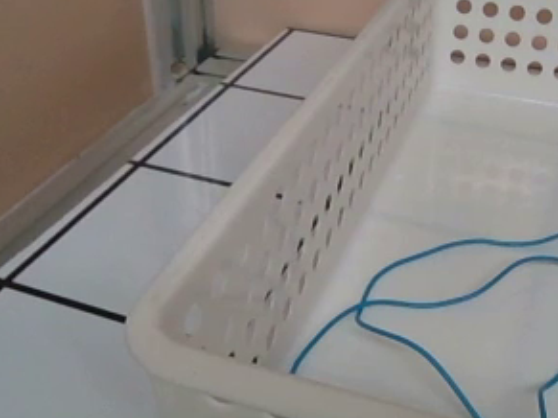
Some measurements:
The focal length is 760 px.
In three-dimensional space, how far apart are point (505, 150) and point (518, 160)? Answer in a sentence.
The real-world distance between point (505, 150) and point (518, 160) is approximately 1.2 centimeters.
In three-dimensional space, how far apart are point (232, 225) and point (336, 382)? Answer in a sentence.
The real-world distance between point (232, 225) and point (336, 382) is approximately 8.4 centimeters.
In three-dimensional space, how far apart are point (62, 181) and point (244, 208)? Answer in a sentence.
The real-world distance between point (62, 181) and point (244, 208) is approximately 23.6 centimeters.
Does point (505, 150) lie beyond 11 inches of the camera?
yes
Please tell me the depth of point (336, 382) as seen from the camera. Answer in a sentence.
In this image, the depth of point (336, 382) is roughly 26.1 centimeters.
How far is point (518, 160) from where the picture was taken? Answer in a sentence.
Point (518, 160) lies at roughly 37.9 centimeters from the camera.
